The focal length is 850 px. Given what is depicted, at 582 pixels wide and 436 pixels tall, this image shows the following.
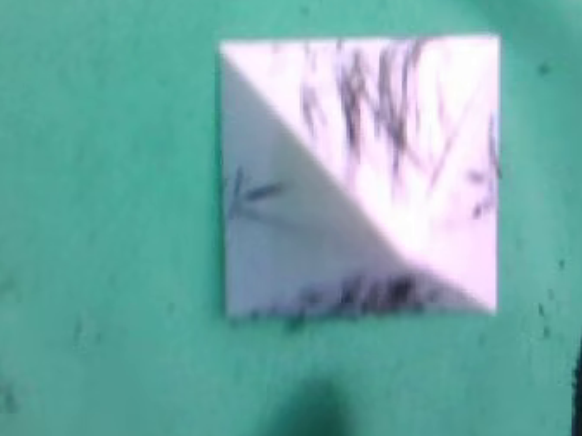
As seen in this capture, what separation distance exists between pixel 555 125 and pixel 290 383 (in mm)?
82

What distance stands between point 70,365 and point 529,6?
5.02 inches

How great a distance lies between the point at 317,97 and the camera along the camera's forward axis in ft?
0.584

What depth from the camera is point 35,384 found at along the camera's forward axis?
0.194 m

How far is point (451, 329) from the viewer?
19.3 cm

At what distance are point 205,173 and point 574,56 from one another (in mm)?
83

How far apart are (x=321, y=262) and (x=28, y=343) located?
0.067 meters

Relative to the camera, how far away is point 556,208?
0.189m

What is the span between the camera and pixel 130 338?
19.2 centimetres

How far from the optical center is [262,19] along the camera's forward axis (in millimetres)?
177

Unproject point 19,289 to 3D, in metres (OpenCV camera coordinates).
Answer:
(-0.060, 0.016, 0.189)

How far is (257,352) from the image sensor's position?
19.3 centimetres

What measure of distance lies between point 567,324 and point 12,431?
126mm

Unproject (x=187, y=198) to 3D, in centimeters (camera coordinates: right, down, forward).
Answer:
(-2.3, -0.4, 18.5)

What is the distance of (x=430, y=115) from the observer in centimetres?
17.9

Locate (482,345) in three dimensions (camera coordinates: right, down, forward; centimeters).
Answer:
(4.2, 2.8, 19.4)

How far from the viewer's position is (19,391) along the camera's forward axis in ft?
0.635

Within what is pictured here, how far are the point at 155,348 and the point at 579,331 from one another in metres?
0.094
